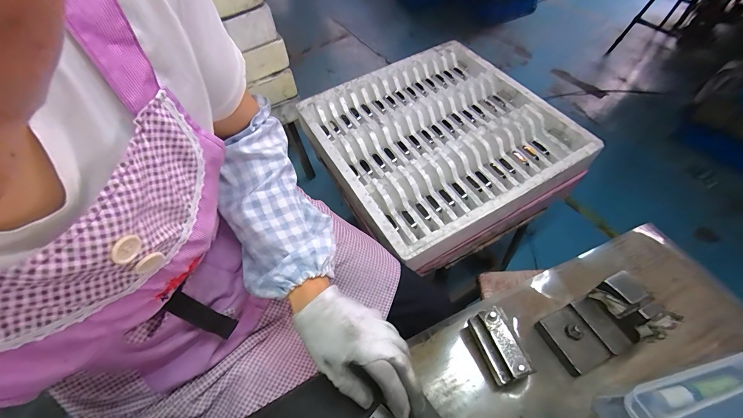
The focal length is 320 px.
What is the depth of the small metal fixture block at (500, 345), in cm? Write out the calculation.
Opposite edges: (481, 310), (516, 380)
Real size: about 8.5 cm
Size in the image = sqrt((516 - 481)^2 + (380 - 310)^2) = 78 px
Distance = focal length * real size / size in the image = 320 * 8.5 / 78 = 34.9 cm
